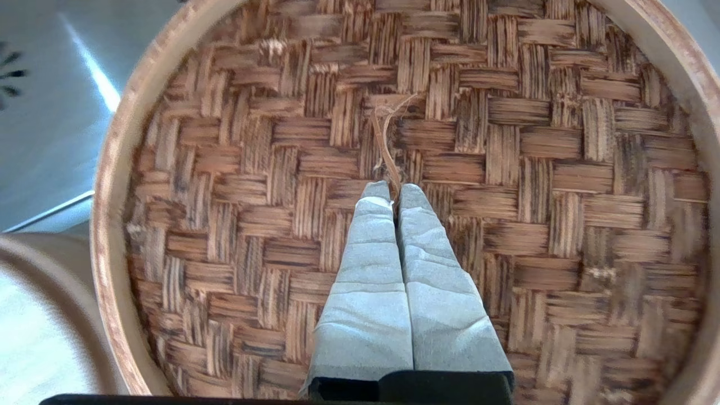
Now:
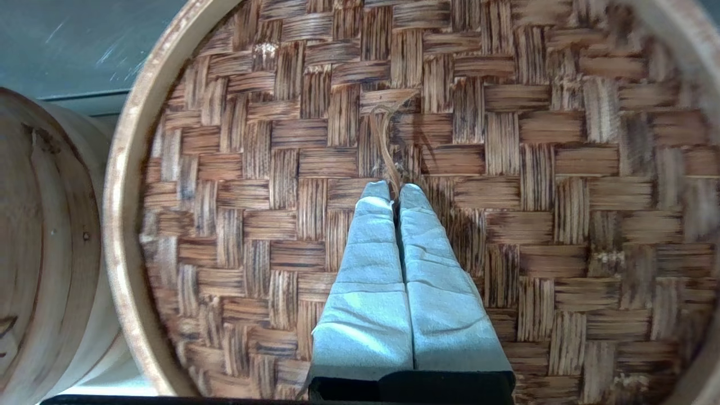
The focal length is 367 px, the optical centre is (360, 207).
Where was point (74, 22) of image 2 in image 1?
out of view
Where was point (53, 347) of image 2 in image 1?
out of view
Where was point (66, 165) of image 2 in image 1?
out of view
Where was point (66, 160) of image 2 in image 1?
out of view
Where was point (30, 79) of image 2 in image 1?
out of view
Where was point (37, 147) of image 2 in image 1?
out of view
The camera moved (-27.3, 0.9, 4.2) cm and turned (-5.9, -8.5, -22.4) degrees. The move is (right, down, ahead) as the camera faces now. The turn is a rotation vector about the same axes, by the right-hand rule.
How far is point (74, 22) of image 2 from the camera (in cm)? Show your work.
Match in image 1: out of view, so can't triangulate
Depth by eye ~ 39.0 cm
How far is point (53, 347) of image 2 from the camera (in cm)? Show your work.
Match in image 1: out of view, so can't triangulate
Depth by eye ~ 24.3 cm
